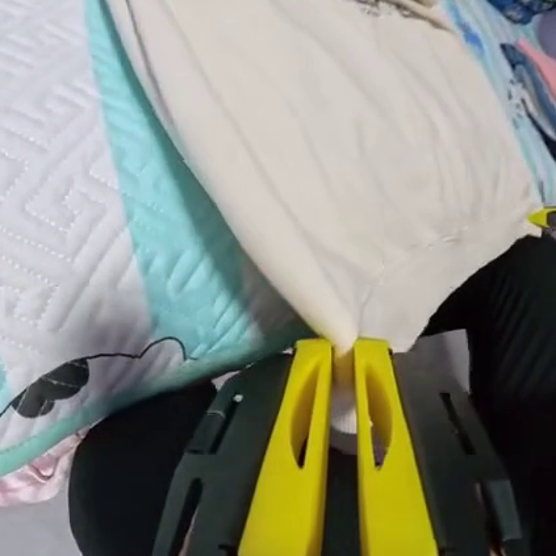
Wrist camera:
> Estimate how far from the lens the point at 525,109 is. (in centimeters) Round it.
94 centimetres
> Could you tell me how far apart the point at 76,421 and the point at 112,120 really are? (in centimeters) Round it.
21 centimetres
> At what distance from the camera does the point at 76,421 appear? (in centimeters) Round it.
23 centimetres
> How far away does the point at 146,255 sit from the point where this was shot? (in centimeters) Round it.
25 centimetres
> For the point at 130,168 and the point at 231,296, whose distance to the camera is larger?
The point at 231,296
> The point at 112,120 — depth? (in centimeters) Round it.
25 centimetres
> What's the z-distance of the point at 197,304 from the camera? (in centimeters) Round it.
28 centimetres
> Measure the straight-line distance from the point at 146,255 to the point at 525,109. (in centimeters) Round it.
121 centimetres
